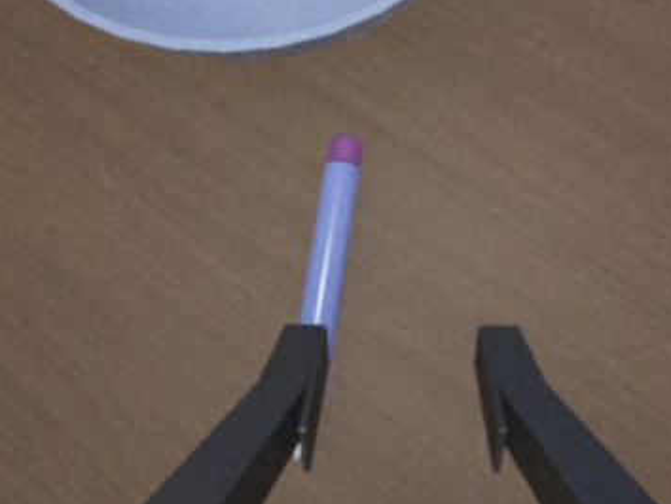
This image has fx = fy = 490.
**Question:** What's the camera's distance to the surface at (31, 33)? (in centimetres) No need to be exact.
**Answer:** 18cm

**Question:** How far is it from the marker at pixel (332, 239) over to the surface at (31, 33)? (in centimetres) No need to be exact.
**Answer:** 14cm

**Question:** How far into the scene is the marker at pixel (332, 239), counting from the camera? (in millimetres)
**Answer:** 148mm

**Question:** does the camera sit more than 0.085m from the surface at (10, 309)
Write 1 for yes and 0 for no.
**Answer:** 1

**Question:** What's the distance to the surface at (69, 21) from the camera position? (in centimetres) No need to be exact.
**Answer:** 18cm

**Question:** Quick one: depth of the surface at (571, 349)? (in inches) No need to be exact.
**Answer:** 6in

